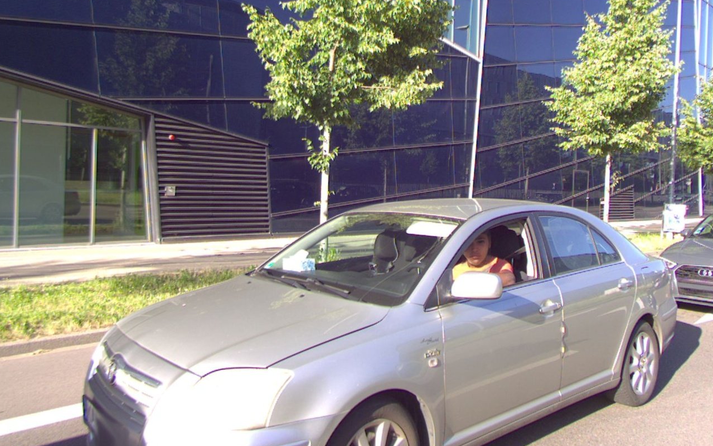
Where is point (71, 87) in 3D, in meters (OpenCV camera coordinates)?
(-5.35, -2.45, 10.14)

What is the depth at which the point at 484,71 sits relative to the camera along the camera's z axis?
18.5 m

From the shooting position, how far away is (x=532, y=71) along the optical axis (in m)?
20.5

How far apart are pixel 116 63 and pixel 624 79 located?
39.6ft

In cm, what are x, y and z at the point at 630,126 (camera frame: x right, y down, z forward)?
(743, -252, 1510)

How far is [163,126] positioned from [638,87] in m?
11.4

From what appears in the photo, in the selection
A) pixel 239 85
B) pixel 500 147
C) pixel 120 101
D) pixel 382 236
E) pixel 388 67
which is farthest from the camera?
pixel 500 147

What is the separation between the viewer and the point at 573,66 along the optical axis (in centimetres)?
1651

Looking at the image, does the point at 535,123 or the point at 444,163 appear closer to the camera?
the point at 444,163

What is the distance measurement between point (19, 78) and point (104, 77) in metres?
1.45

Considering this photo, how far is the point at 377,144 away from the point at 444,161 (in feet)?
9.52

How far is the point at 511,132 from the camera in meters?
19.7

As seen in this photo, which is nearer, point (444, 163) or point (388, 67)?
point (388, 67)

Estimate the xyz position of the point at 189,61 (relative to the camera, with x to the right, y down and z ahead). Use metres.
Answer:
(-3.60, -3.34, 11.64)

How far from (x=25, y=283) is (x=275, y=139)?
6975mm

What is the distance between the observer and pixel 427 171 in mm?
17025

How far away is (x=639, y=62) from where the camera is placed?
1439 cm

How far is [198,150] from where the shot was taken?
12.0 metres

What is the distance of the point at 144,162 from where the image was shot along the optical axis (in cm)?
1148

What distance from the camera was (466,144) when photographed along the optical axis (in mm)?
18159

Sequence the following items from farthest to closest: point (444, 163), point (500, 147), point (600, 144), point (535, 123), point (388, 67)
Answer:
point (535, 123), point (500, 147), point (444, 163), point (600, 144), point (388, 67)

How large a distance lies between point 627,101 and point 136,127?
11929 mm
